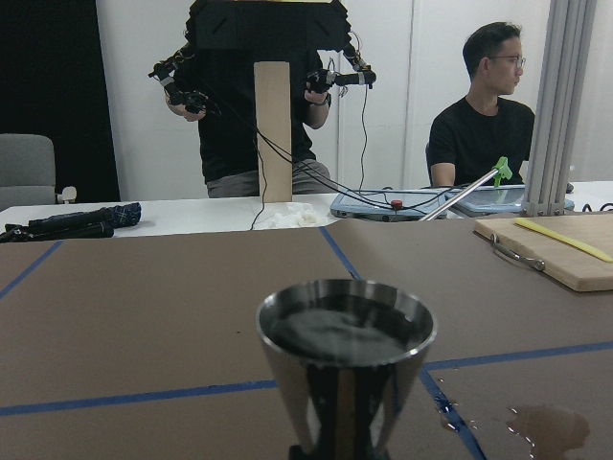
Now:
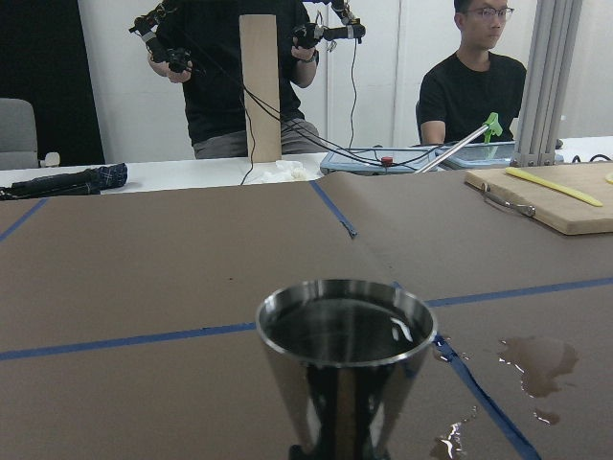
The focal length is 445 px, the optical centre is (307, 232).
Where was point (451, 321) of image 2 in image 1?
[459, 385]
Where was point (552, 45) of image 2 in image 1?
[559, 99]
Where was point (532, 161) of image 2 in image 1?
[541, 211]
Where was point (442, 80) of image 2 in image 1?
[452, 124]
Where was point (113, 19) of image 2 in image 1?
[132, 59]
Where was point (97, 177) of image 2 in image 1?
[111, 216]
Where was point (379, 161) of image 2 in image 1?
[389, 204]
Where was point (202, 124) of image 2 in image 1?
[216, 163]
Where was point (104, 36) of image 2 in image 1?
[125, 77]
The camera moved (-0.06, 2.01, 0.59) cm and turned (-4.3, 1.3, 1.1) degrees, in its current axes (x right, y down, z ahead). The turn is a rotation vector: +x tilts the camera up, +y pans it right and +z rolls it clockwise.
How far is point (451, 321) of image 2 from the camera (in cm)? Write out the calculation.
Same point in image 1: (459, 385)
Lens distortion: small
With the camera's turn undone = (459, 385) rotated by (4.3, -1.3, -1.1) degrees = (447, 345)
Shift in y = 345 - 321 = 24 px
Pixels from centre = 345 - 232 = 113 px
Depth = (focal length · move down - pixels from centre · move ahead) / shift = (445 · 2.01 - 113 · 0.59) / 24 = (894.45 - 66.67) / 24 = 827.78 / 24 = 34.5 cm
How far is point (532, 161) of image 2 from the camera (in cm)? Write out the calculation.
Same point in image 1: (541, 211)
Lens distortion: small
With the camera's turn undone = (541, 211) rotated by (4.3, -1.3, -1.1) degrees = (529, 173)
Shift in y = 173 - 161 = 12 px
Pixels from centre = 173 - 232 = -59 px
Depth = (focal length · move down - pixels from centre · move ahead) / shift = (445 · 2.01 - (-59) · 0.59) / 12 = (894.45 - (-34.81)) / 12 = 929.26 / 12 = 77.4 cm
